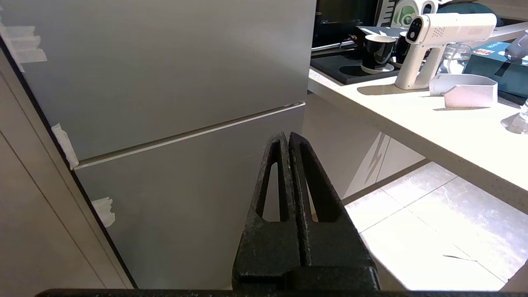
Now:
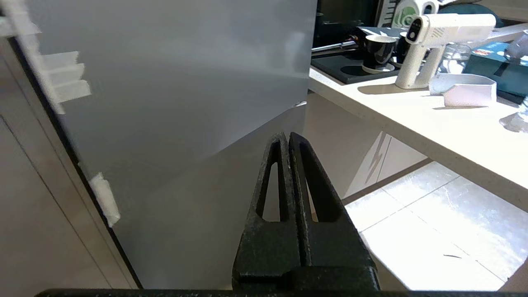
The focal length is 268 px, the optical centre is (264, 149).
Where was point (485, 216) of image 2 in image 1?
[484, 216]
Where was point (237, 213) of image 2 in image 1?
[235, 216]
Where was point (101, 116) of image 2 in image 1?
[95, 118]
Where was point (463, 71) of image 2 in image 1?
[464, 72]
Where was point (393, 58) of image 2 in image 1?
[393, 58]
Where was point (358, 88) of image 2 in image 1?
[357, 89]
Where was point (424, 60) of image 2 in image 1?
[424, 60]
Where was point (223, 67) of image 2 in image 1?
[220, 68]
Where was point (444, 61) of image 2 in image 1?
[445, 61]
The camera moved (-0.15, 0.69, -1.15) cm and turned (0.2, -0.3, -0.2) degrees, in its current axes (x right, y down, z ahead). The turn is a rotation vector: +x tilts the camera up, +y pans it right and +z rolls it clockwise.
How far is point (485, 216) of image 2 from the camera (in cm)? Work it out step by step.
In image 1: (484, 216)
Lens distortion: small
Corrected for the turn = (484, 216) rotated by (-0.2, 0.3, 0.2) degrees = (486, 218)
Disparity in y = 218 - 216 = 2 px, too small to triangulate
Depth ≈ 142.6 cm
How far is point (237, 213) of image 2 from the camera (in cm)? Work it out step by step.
In image 1: (235, 216)
Lens distortion: small
Corrected for the turn = (235, 216) rotated by (-0.2, 0.3, 0.2) degrees = (236, 217)
Disparity in y = 217 - 213 = 4 px, too small to triangulate
Depth ≈ 91.4 cm
